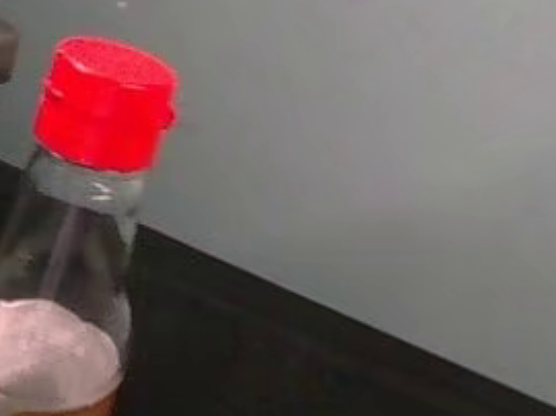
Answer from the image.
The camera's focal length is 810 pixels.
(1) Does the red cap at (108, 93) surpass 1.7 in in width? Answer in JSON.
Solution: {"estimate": false}
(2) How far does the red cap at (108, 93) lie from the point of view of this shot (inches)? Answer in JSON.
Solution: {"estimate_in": 6.9}
